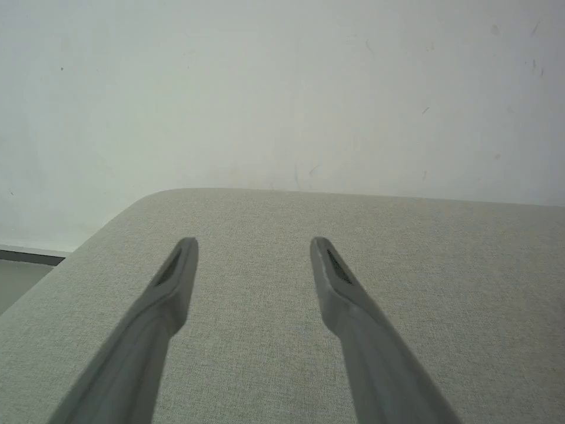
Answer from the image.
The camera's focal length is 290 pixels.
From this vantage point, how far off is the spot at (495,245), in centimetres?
Estimated at 34.4 cm.

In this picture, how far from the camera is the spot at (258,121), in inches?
23.8 in, roughly.

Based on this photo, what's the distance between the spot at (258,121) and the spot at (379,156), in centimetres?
It's about 26.1 cm.

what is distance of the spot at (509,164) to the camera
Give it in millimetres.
Approximately 585 mm.

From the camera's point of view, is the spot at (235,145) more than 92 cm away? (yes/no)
No.

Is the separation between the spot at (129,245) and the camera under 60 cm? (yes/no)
Yes.

